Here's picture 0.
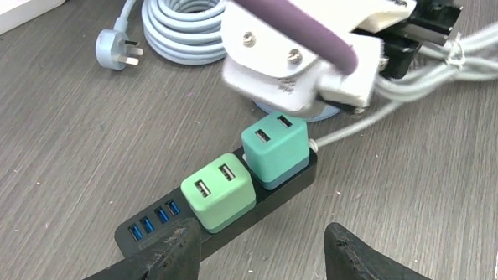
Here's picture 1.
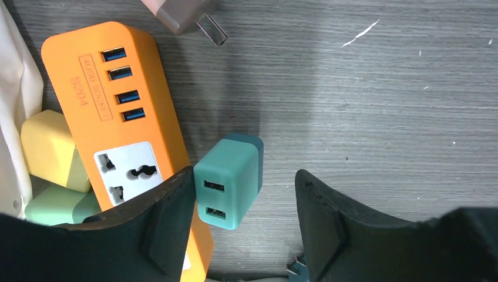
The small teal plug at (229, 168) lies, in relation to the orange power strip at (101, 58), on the right side of it in the image.
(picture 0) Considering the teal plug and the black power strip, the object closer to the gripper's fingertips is the teal plug.
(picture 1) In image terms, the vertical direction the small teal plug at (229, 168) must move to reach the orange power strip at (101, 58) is up.
